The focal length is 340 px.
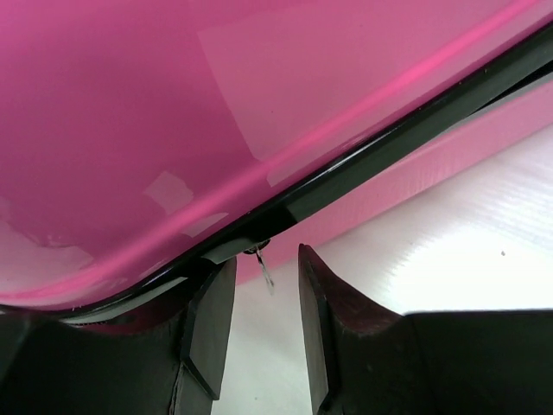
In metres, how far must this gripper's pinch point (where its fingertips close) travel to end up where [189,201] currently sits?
0.056

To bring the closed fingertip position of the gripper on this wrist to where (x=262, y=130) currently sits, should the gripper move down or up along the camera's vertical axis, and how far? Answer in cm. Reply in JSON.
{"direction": "up", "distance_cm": 4.1}

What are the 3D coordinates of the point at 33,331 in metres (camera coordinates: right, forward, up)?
(-0.024, 0.033, -0.012)

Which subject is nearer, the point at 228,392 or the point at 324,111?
the point at 324,111

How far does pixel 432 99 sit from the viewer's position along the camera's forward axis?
0.100 m

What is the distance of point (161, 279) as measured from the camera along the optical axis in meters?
0.111

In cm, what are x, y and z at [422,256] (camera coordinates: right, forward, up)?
(9.3, 21.9, -3.0)

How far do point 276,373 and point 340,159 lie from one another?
157 mm

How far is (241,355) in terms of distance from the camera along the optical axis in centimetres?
21.7

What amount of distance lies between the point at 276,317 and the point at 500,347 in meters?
0.200

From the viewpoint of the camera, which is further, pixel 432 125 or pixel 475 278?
pixel 475 278

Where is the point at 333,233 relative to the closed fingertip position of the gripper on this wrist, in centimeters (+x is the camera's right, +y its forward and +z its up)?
(4.3, 8.0, 0.3)

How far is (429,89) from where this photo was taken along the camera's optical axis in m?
0.099

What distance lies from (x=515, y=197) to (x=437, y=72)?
17.0 centimetres

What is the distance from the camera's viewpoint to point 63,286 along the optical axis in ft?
0.352

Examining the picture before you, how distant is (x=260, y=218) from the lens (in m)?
0.109

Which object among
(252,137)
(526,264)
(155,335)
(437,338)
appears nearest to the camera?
(437,338)

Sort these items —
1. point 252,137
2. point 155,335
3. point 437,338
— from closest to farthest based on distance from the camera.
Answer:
point 437,338, point 155,335, point 252,137

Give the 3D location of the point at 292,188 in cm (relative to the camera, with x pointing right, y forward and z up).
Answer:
(0.4, 10.7, 0.7)

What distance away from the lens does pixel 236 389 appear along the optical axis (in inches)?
8.25

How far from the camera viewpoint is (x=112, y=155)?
0.086 meters

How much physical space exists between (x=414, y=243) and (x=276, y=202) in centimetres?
14.9

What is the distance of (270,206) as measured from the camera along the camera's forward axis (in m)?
0.107

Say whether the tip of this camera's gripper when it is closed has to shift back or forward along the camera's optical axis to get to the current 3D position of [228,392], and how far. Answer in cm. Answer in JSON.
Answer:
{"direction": "forward", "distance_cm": 6.1}

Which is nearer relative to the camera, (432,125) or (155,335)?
(155,335)

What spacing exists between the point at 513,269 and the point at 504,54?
154mm

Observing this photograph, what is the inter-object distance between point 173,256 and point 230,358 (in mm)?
133
